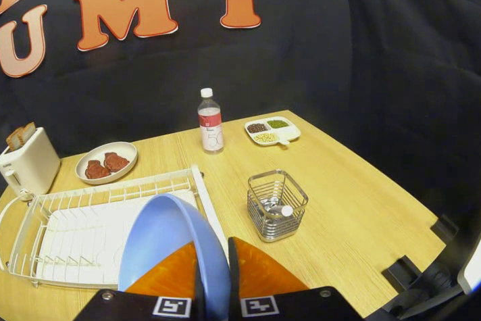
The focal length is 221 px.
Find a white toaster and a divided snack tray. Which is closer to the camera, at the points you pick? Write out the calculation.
White toaster: at (28, 163), depth ≈ 40.9 cm
Divided snack tray: at (272, 131), depth ≈ 64.5 cm
Compare the depths: 40.9 < 64.5
Answer: white toaster
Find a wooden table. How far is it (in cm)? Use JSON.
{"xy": [358, 214], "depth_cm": 34.8}
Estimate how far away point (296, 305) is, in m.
0.057
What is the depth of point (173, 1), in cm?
55.9
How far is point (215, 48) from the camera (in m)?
0.688
